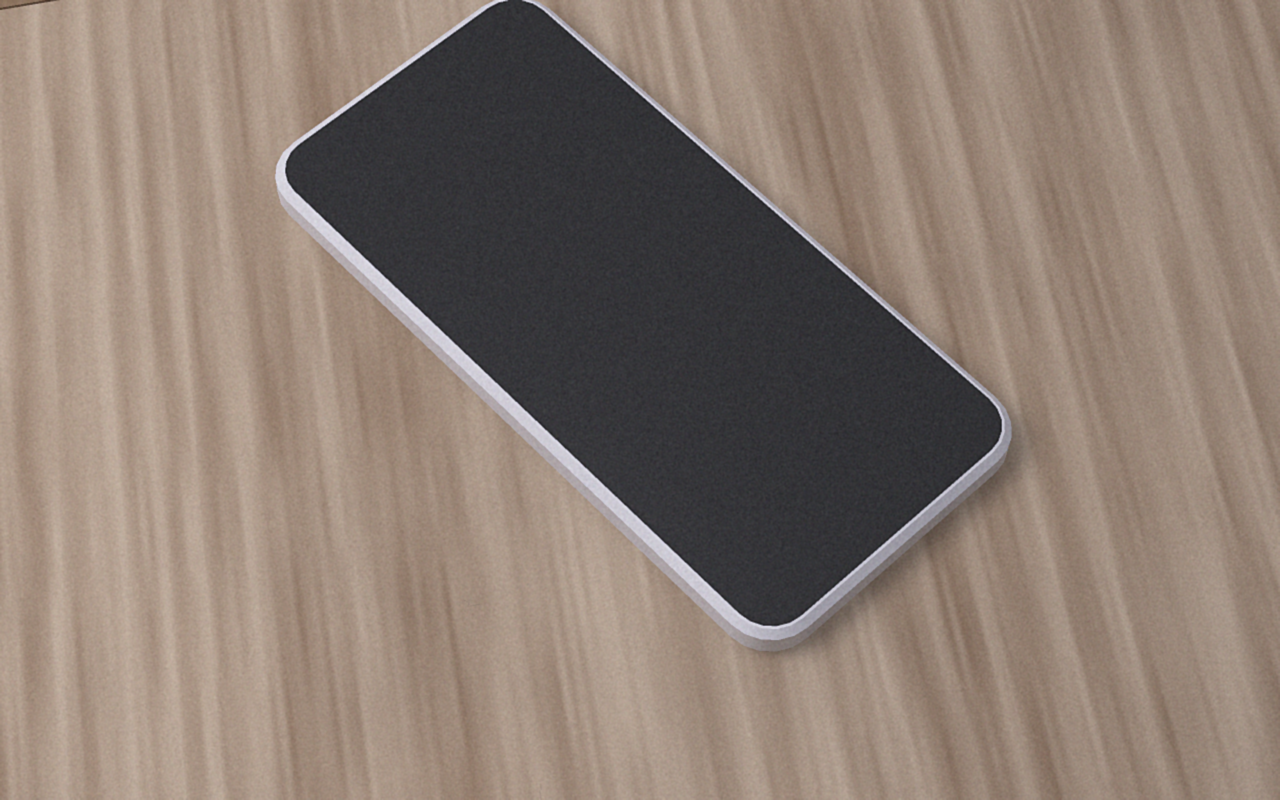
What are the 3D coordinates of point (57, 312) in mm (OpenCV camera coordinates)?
(-115, -17, 552)

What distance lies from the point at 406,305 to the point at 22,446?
0.257 feet

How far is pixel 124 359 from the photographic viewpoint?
547mm

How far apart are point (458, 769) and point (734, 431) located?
8.3cm

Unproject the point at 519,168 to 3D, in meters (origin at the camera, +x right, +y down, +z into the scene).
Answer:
(-0.024, -0.046, 0.561)

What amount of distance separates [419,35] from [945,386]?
13.8 cm

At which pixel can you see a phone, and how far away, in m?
[646, 320], 0.544 m

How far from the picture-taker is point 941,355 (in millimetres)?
541

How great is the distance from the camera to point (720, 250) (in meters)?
0.552

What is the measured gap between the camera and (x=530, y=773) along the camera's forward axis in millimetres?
505

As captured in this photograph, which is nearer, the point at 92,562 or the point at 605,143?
the point at 92,562

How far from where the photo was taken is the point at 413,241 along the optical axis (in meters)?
0.552

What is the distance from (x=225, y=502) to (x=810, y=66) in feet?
0.508

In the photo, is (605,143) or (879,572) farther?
(605,143)

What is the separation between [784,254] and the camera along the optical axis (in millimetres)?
552

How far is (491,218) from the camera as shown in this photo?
0.555 m

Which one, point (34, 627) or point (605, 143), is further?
point (605, 143)

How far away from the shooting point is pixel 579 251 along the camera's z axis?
0.552 meters
